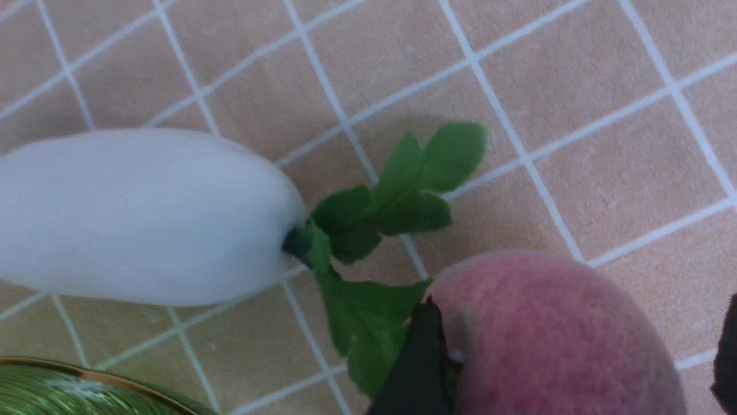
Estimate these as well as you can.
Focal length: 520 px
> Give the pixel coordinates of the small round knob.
no small round knob in view
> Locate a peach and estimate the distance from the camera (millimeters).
(553,334), 95 mm
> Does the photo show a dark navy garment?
no
